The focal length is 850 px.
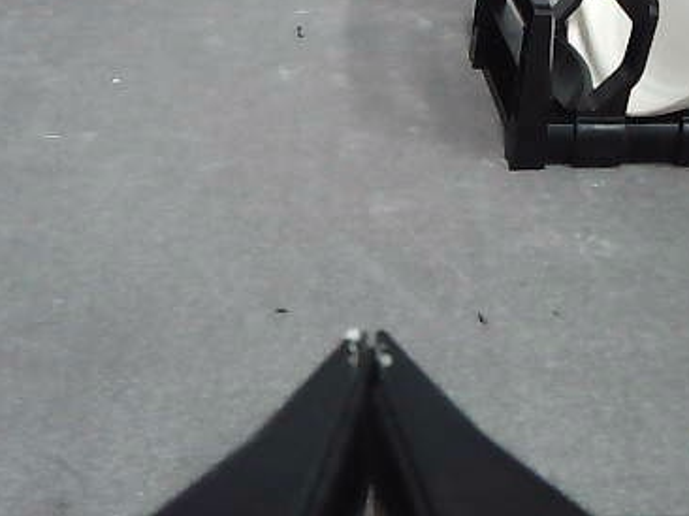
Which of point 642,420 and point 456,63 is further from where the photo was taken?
point 456,63

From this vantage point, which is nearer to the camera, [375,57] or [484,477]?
[484,477]

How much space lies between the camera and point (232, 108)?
0.444 meters

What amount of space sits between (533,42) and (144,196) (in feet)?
0.605

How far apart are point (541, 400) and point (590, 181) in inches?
5.60

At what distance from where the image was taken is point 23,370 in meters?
0.298

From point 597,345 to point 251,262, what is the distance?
0.136 metres

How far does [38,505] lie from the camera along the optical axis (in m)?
0.259

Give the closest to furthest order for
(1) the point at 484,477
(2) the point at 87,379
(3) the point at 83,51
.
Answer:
(1) the point at 484,477, (2) the point at 87,379, (3) the point at 83,51

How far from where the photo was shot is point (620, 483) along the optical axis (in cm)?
26.6

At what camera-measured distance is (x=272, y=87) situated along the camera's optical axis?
462 millimetres

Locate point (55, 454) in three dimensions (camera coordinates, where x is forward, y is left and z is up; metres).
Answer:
(0.272, 0.089, -0.060)

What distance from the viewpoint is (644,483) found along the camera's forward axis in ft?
0.871

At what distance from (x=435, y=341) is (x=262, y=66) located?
235 mm

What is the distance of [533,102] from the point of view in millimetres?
384

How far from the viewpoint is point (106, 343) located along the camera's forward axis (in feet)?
1.009

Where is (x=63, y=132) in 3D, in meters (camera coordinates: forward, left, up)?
(0.419, 0.137, 0.061)

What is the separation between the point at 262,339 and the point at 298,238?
0.198 ft

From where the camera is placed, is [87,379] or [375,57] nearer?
[87,379]

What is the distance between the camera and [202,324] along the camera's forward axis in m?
0.316

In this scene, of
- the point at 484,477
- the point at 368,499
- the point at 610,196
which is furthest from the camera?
the point at 610,196

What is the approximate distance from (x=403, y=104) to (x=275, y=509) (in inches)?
15.25

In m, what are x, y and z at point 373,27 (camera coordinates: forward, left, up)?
(0.531, -0.018, 0.146)
